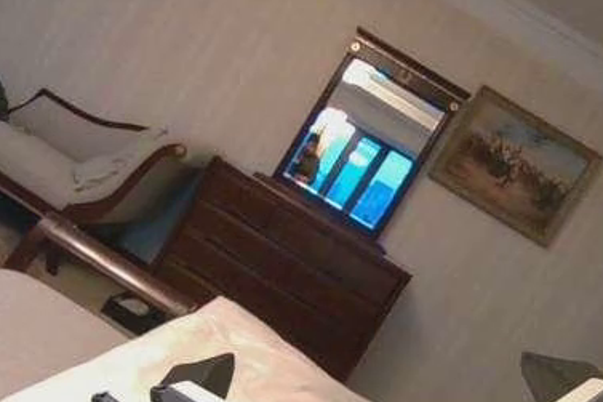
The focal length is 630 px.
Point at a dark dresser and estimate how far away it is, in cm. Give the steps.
Position in the image: (248, 244)
Edge pixels: (185, 212), (381, 321)
Apparent span = √((381 − 185)² + (321 − 212)²) = 224 px
Physical span ≈ 110.6 cm
Distance = focal length × physical span / apparent span = 630 × 110.6 / 224 = 311.1 cm
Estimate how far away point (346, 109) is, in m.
3.549
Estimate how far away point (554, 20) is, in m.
3.472
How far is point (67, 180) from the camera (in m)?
3.026
